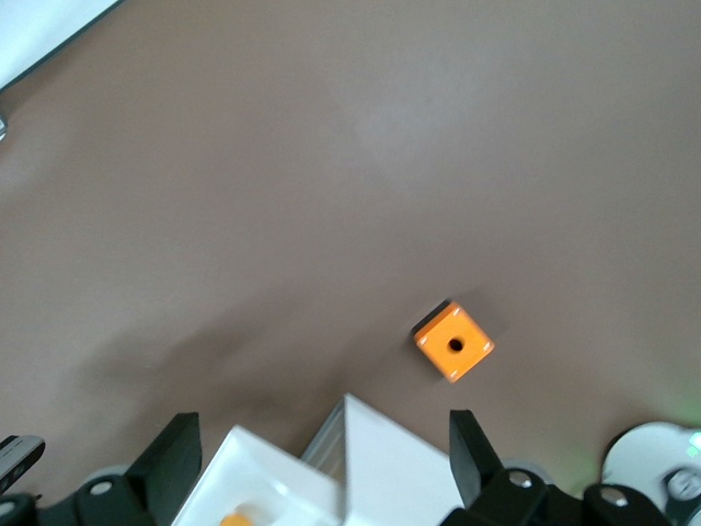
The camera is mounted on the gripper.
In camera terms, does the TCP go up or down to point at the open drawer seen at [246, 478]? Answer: down
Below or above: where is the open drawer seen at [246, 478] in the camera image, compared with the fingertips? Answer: below
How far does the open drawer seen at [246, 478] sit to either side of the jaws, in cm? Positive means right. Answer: -9
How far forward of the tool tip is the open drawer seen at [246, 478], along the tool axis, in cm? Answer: 24
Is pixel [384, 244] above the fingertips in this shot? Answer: yes
